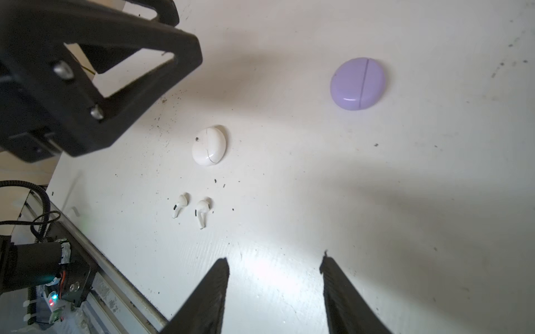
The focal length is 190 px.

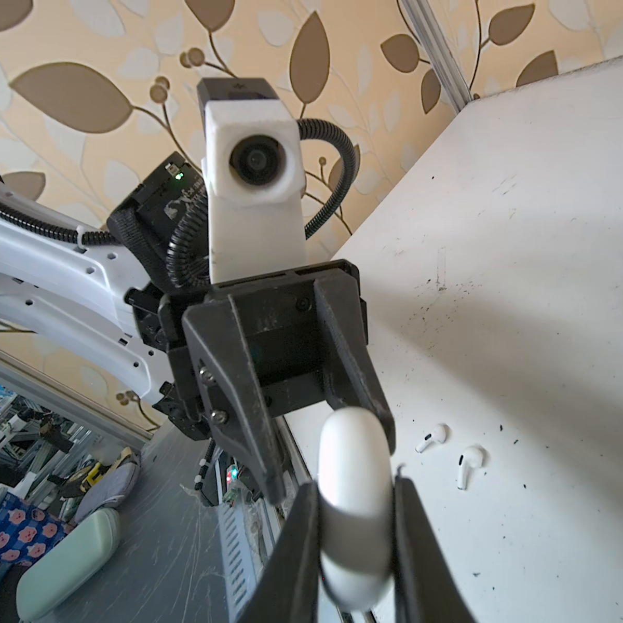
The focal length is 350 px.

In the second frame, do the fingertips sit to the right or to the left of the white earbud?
left

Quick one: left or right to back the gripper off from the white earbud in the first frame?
right

